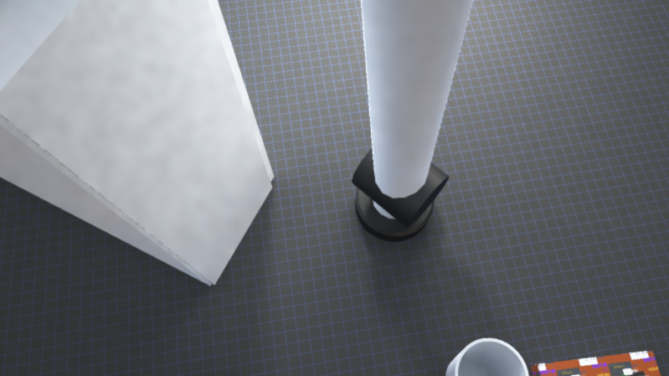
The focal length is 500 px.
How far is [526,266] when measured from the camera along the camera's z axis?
2.186ft

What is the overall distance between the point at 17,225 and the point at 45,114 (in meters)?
0.513

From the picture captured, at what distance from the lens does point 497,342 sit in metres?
0.527

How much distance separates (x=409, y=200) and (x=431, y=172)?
4.3cm

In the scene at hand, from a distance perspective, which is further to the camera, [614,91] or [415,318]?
[614,91]

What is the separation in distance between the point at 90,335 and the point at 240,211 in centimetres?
24.7

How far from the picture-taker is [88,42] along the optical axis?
0.282m

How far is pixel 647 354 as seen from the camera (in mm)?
598

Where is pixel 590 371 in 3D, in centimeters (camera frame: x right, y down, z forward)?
(30.8, 22.0, 59.3)

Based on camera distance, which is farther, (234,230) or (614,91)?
(614,91)

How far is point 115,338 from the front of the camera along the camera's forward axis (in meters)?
0.641

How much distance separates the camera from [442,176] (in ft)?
1.902

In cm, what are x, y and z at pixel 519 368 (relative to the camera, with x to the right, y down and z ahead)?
(19.7, 19.1, 52.7)

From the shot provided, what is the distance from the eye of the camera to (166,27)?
33.9cm

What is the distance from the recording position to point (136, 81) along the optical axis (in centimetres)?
33.5

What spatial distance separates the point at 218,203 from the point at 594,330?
0.496 meters
